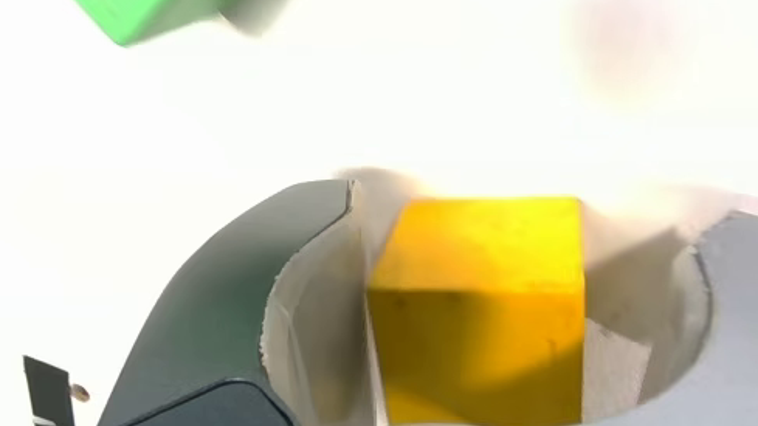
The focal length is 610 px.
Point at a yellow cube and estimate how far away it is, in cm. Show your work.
Location: (476, 288)
Edges: (371, 313), (583, 313)
Apparent span = 583 − 371 = 212 px
True span ≈ 3.8 cm
Depth = focal length × true span ÷ apparent span = 610 × 3.8 ÷ 212 = 10.9 cm
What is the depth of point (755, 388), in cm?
6.4
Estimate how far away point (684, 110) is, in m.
0.122
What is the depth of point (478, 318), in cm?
11.0
